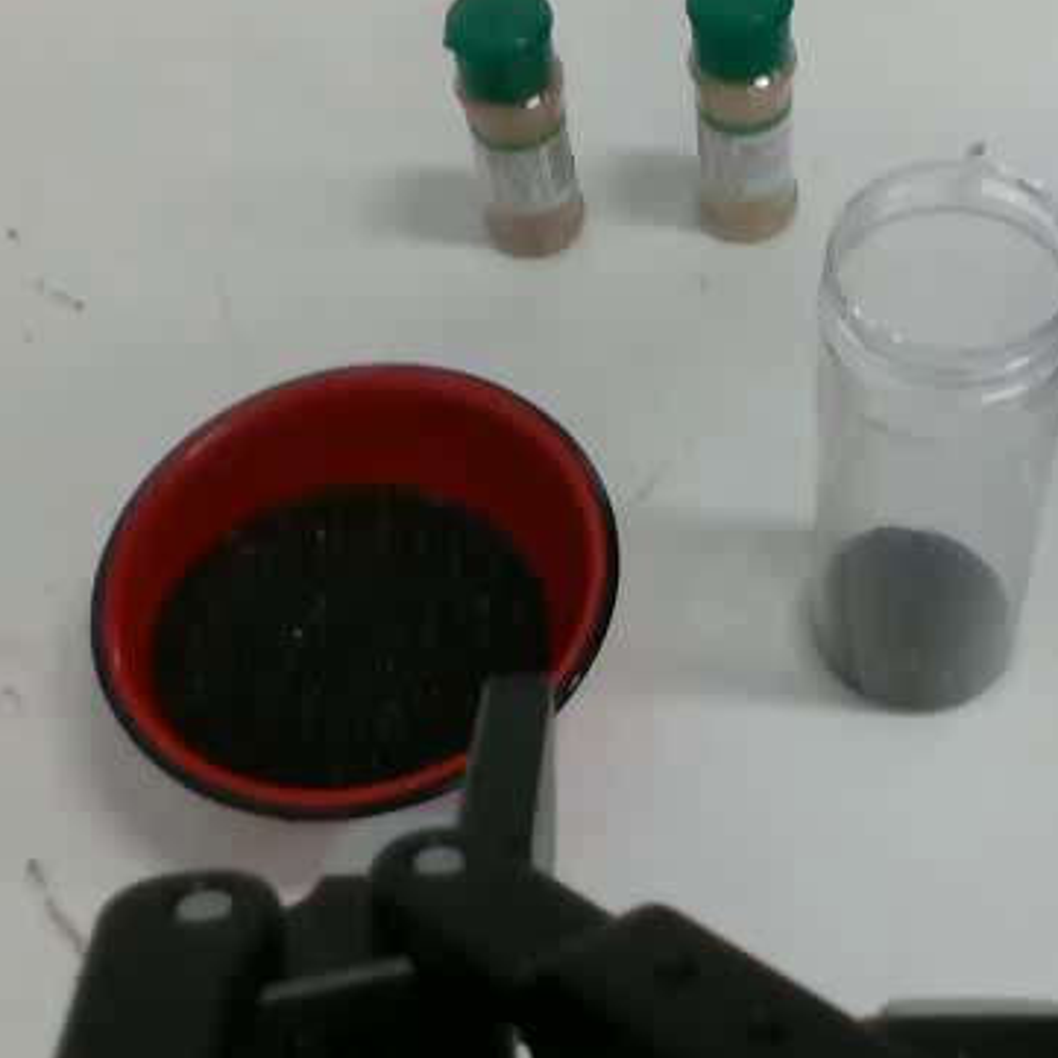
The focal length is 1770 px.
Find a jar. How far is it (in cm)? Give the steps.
Position in the image: (499, 19)
Edges: (469, 125), (564, 110)
Size in pixels = sqrt((564 - 469)^2 + (125 - 110)^2) = 96 px
Actual size: about 3.3 cm
Distance from the camera = focal length * actual size / size in pixels = 1770 * 3.3 / 96 = 60.8 cm
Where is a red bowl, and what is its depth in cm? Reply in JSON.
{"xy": [449, 435], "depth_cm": 56.6}
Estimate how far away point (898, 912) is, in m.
0.513
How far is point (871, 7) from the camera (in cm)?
72.2
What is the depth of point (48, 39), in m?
0.745
